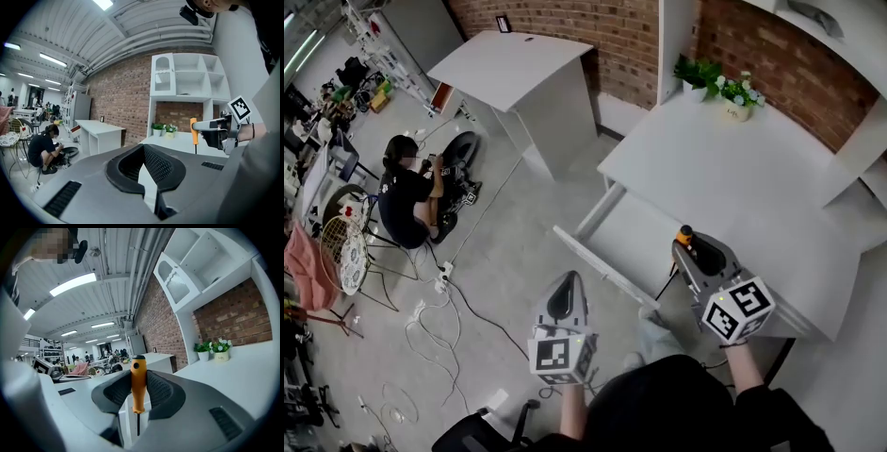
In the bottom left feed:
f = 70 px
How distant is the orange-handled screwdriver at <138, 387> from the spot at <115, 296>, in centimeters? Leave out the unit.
260.2
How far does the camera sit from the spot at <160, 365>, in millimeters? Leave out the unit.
1018
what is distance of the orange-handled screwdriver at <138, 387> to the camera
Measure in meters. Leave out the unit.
0.095
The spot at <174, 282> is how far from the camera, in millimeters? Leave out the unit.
435
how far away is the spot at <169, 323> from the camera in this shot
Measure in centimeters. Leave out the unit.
107.9
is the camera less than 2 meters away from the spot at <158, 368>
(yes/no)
Yes.
